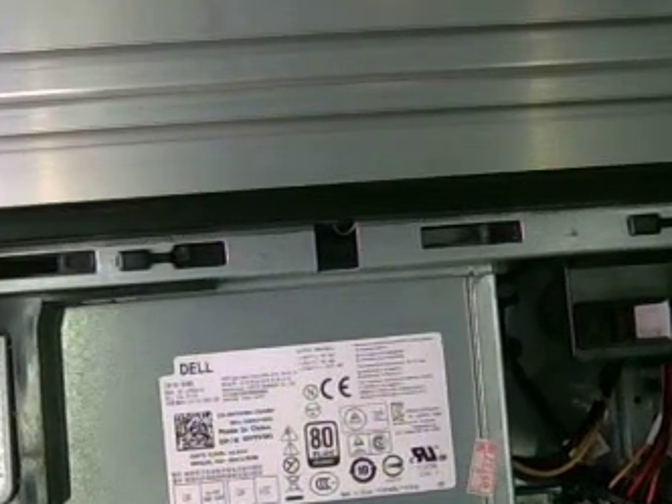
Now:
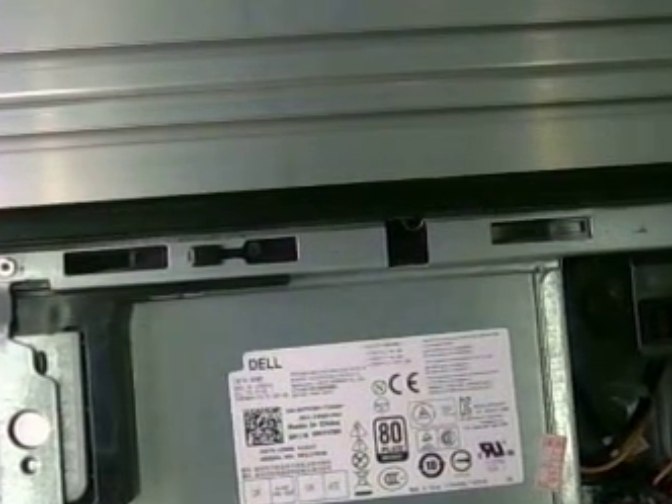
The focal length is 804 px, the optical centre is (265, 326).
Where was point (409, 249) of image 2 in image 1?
[339, 254]
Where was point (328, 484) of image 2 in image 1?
[259, 489]
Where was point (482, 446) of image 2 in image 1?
[414, 451]
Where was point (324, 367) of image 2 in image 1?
[256, 371]
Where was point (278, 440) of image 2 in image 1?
[208, 444]
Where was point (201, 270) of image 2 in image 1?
[129, 274]
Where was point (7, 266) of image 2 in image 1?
out of view
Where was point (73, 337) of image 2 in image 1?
[0, 341]
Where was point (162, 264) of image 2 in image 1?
[91, 268]
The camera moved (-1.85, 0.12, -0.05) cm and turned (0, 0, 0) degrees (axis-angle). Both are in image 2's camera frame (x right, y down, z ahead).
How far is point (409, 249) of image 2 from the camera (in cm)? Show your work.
Match in image 1: (339, 254)
Lens distortion: small
Without the rotation = (339, 254) rotated by (0, 0, 0) degrees = (339, 254)
Shift in x = 339 - 409 = -70 px
Pixels from centre = 339 - 265 = 74 px
Depth = (focal length * move right - pixels from centre * move ahead) / shift = (804 * (-1.85) - 74 * (-0.05)) / (-70) = (-1487.4 - (-3.7)) / (-70) = -1483.7 / (-70) = 21.2 cm
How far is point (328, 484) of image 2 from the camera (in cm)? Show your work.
Match in image 1: (259, 489)
Lens distortion: small
Without the rotation = (259, 489) rotated by (0, 0, 0) degrees = (259, 489)
Shift in x = 259 - 328 = -69 px
Pixels from centre = 259 - 265 = -6 px
Depth = (focal length * move right - pixels from centre * move ahead) / shift = (804 * (-1.85) - (-6) * (-0.05)) / (-69) = (-1487.4 - 0.3) / (-69) = -1487.7 / (-69) = 21.6 cm
